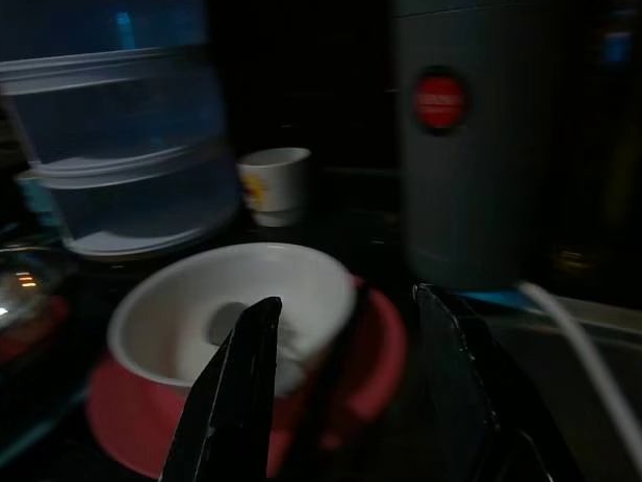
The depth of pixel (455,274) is 35 cm.
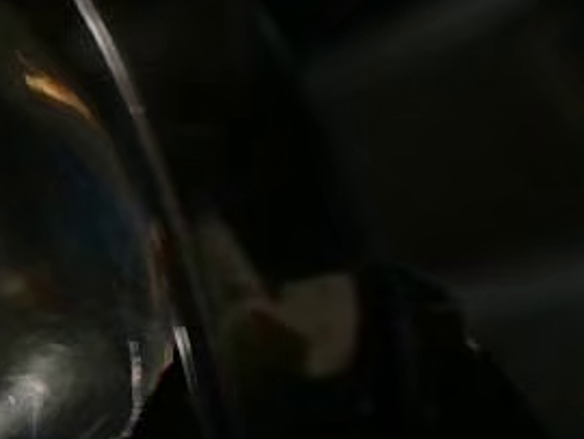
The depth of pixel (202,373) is 7 cm.
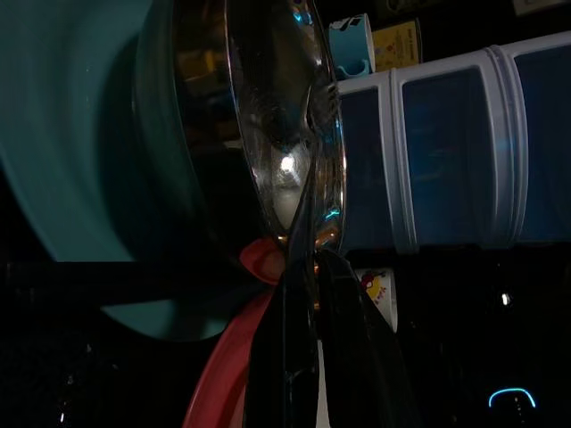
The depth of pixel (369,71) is 51 cm.
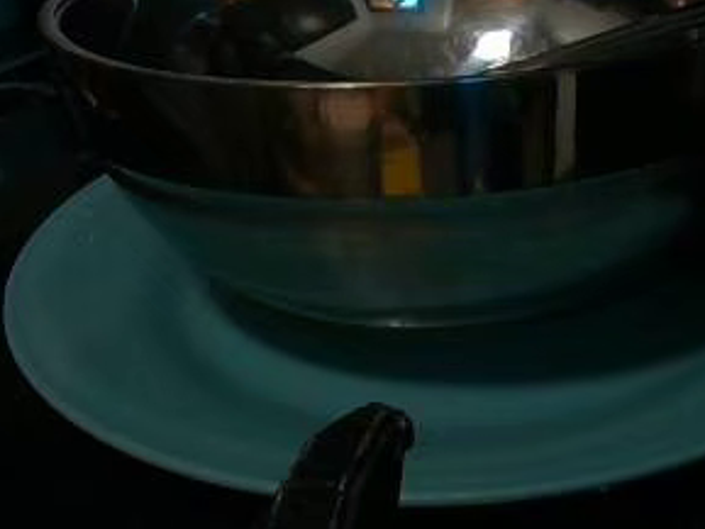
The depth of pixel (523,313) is 21 cm.
